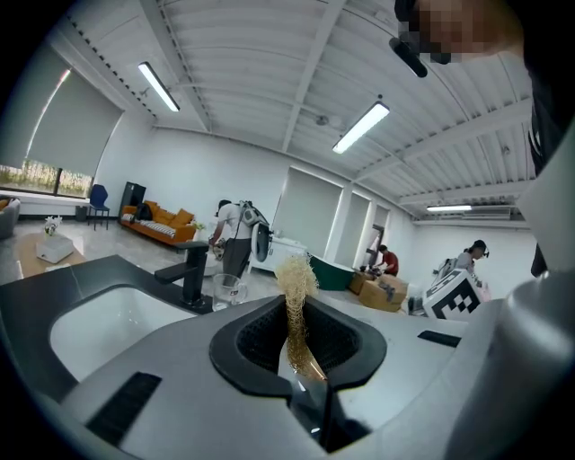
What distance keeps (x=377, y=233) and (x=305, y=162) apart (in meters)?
3.143

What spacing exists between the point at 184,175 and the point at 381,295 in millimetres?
4804

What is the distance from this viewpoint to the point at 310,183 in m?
3.300

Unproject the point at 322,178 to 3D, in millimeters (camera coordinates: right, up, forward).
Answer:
(772, 1305, 3341)

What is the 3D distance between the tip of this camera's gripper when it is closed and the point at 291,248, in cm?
251.2

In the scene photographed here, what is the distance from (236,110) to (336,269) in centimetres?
372.1

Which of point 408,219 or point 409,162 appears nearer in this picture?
point 409,162

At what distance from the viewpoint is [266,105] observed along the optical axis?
178.6 cm

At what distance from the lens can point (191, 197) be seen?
2.634 meters

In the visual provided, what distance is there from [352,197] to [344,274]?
6.855 feet

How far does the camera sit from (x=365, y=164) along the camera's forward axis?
269.7 centimetres

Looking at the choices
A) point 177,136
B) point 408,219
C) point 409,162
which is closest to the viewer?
point 409,162

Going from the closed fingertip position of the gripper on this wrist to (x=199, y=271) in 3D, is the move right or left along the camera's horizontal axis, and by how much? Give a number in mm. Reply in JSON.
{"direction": "left", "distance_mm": 257}

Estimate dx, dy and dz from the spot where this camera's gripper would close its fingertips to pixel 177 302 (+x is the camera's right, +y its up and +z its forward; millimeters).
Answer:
(-330, -153, 179)

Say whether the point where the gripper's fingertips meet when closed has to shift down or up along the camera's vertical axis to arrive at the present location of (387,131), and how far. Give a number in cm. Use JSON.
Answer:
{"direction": "up", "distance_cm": 156.5}

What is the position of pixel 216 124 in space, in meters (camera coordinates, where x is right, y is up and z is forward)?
(-1.757, 2.427, 2.457)

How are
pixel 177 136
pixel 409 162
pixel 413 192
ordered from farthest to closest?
pixel 413 192 → pixel 177 136 → pixel 409 162

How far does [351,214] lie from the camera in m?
3.567

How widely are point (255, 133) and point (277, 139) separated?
0.510m

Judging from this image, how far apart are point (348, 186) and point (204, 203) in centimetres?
360.6

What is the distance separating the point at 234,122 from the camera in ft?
7.732

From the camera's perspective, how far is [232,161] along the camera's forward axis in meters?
2.815

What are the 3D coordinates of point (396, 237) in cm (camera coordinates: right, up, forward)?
(333.6, -27.6, 373.1)

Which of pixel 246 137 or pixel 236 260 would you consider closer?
pixel 236 260

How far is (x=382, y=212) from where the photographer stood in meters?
3.836

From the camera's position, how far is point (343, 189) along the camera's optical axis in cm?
346.6

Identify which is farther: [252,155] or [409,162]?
[252,155]
